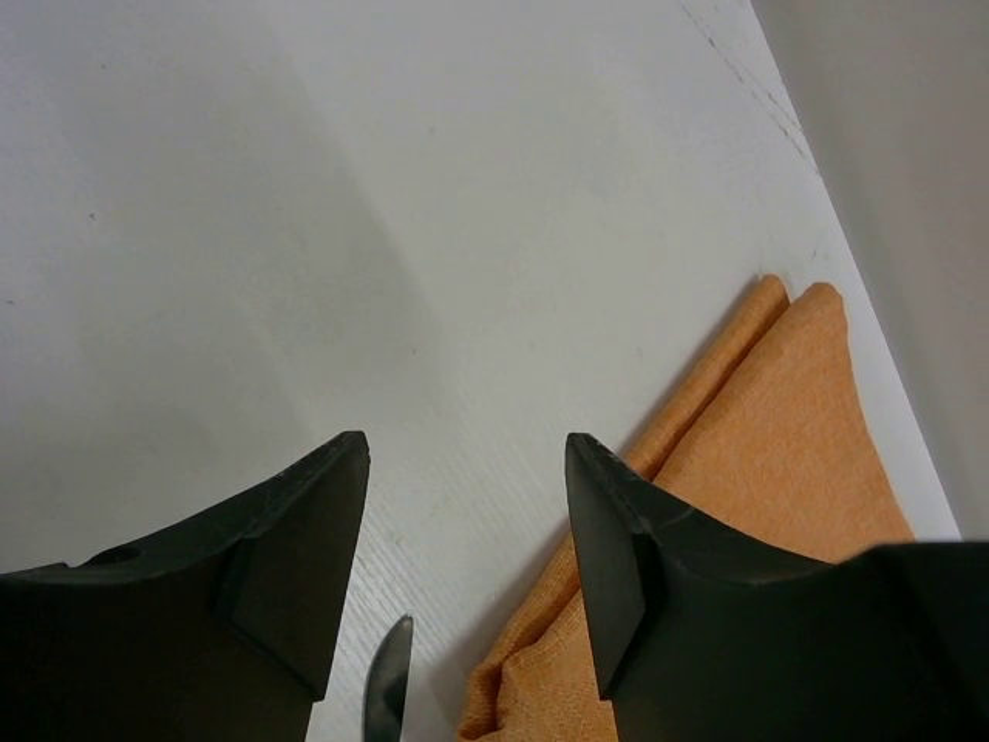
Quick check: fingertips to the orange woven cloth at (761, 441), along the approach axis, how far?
11 centimetres
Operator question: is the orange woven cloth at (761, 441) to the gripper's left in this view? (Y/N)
N
